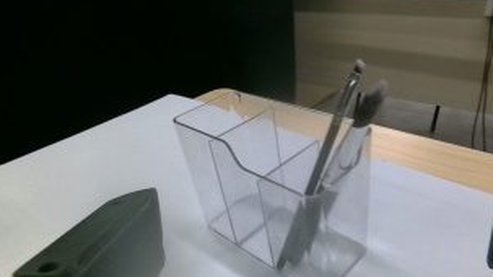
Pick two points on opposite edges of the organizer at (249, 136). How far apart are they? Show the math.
Real size ≈ 13.1 cm
Edge pixels: (191, 172), (366, 216)
Size in pixels = √((366 - 191)² + (216 - 172)²) = 180 px
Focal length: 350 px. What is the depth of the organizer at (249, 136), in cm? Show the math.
Depth = focal length · real size / size in pixels = 350 · 13.1 / 180 = 25.5 cm
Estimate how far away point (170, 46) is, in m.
0.908
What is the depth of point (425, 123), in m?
1.811
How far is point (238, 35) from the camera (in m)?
1.084
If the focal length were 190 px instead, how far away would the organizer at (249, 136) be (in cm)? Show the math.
Depth = focal length · real size / size in pixels = 190 · 13.1 / 180 = 13.8 cm
